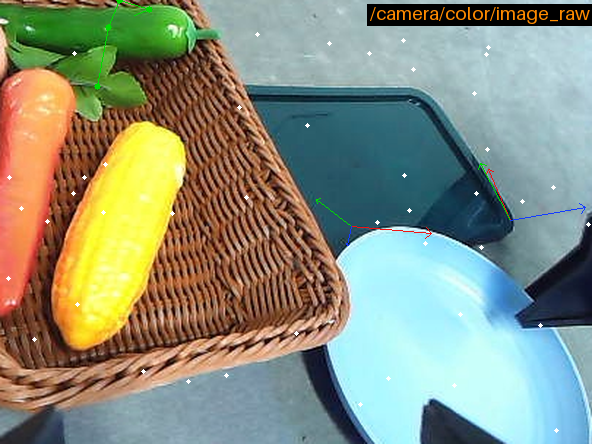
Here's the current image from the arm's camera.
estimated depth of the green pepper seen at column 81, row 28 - 40 cm
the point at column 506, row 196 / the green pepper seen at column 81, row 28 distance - 40 cm
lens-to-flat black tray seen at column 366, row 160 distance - 54 cm
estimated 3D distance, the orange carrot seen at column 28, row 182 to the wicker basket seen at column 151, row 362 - 12 cm
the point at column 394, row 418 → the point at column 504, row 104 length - 43 cm
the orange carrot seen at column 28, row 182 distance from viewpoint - 32 cm
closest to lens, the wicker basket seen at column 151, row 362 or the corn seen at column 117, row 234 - the wicker basket
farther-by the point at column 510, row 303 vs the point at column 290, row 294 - 13 cm
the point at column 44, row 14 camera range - 40 cm
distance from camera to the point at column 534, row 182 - 66 cm
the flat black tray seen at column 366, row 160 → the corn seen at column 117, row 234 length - 27 cm
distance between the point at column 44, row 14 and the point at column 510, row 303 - 37 cm
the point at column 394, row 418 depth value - 40 cm
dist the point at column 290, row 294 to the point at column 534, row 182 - 38 cm
